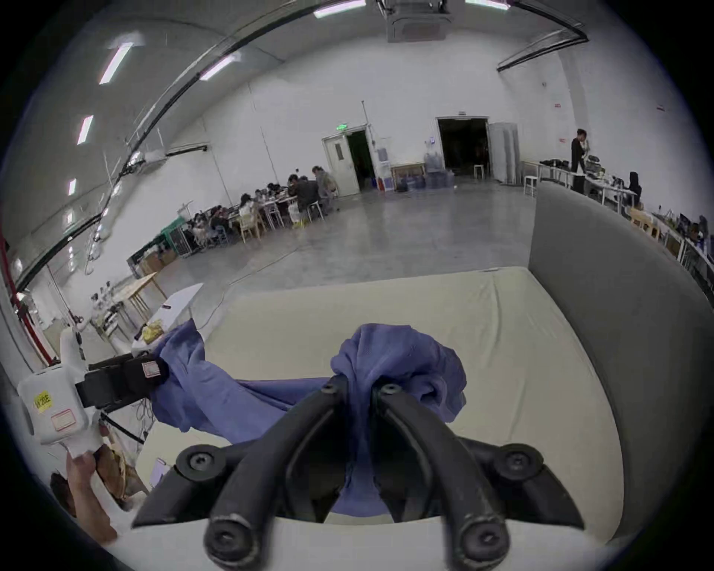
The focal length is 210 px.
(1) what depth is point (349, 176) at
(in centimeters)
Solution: Its depth is about 617.8 cm.
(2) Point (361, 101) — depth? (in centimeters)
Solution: Its depth is about 461.9 cm.
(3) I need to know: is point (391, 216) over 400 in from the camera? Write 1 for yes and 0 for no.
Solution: 0
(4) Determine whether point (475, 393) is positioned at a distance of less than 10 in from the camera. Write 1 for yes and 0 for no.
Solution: 0
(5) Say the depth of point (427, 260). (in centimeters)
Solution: Somewhere near 229.9 cm.
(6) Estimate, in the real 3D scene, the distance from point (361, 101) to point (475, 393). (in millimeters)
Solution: 7018 mm
